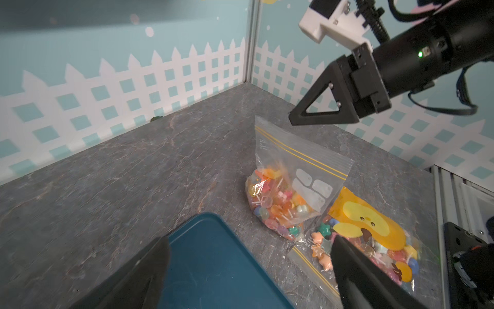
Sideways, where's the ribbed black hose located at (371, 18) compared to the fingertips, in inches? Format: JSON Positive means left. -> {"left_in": -4.8}
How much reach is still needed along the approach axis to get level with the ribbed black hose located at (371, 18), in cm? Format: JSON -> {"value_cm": 14.9}
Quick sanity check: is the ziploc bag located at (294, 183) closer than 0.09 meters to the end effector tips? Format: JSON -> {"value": false}
